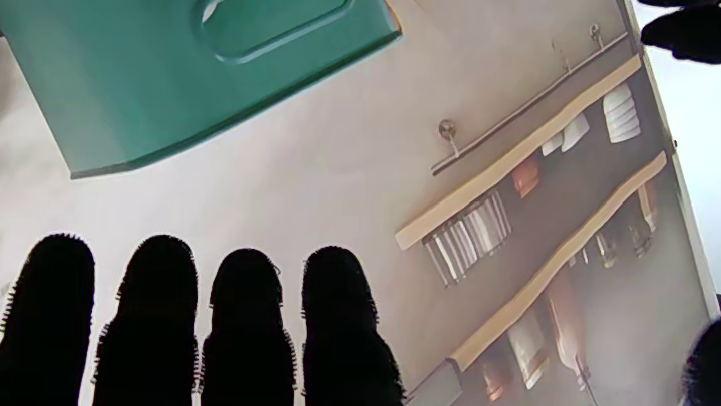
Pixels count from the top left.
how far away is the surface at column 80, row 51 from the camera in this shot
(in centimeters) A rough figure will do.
Roughly 23 centimeters.
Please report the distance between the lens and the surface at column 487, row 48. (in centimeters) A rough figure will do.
Depth: 92 centimeters.
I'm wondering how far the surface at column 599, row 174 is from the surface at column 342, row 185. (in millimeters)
Around 583 millimeters, point to point.
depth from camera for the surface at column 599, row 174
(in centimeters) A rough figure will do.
Roughly 111 centimeters.
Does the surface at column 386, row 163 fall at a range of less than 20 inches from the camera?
no
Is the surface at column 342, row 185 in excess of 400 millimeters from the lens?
yes
